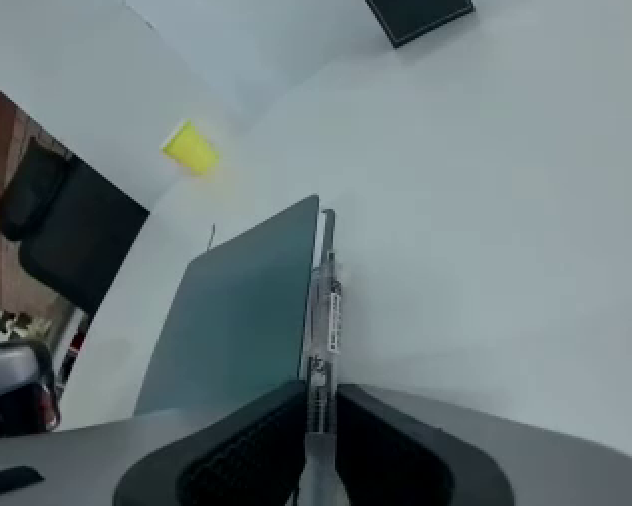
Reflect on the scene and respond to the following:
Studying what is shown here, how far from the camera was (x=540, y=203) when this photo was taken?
9.9 centimetres

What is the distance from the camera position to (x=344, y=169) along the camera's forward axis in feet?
0.657

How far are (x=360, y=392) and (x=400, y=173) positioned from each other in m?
0.116

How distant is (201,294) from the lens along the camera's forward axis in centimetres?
20.6

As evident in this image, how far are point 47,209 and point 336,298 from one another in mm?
1032

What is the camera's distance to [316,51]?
0.438 m

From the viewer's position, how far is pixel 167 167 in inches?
22.82

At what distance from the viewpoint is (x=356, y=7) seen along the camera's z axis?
40.3cm

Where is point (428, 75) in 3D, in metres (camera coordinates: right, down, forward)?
(0.086, -0.135, 0.199)

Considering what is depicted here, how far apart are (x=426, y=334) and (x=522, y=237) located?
0.166 ft

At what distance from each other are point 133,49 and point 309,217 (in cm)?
46.6

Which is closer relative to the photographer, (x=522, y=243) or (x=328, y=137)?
(x=522, y=243)

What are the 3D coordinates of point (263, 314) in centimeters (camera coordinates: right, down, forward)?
(-2.6, 3.0, 14.7)

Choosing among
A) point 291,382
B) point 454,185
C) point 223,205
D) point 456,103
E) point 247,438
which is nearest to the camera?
point 247,438

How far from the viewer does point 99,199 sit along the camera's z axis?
0.759 metres

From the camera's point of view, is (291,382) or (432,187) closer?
(291,382)

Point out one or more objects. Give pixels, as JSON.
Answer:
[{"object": "clear pen", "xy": [324, 322]}]

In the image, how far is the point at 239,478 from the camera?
7.4 centimetres
